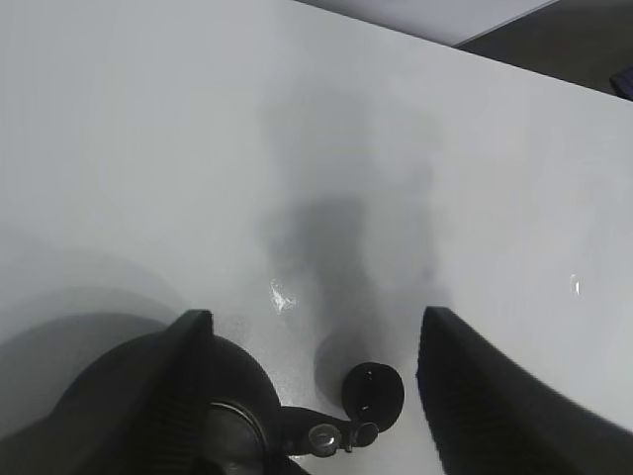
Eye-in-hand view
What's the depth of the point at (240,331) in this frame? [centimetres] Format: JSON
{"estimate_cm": 35.9}
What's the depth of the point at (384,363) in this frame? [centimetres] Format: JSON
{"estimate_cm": 42.4}
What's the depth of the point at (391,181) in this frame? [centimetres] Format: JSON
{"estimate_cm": 45.7}
